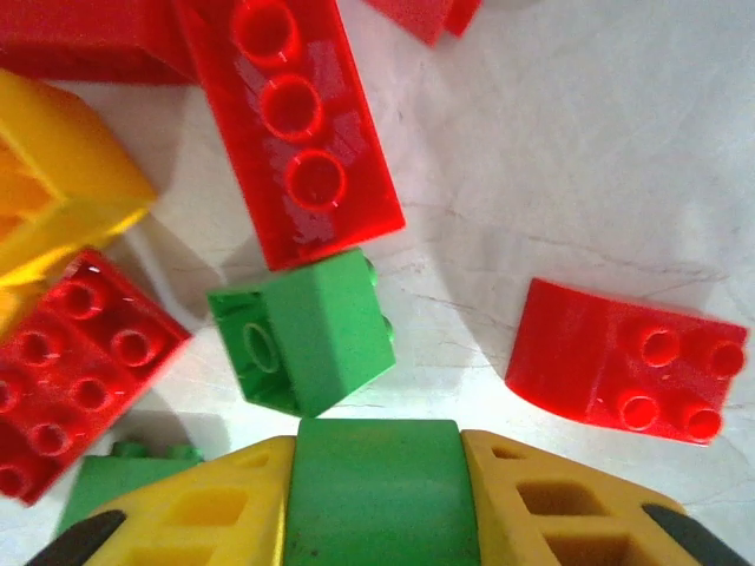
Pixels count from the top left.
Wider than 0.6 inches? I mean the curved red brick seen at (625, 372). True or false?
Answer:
true
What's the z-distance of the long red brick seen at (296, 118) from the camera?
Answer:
4 inches
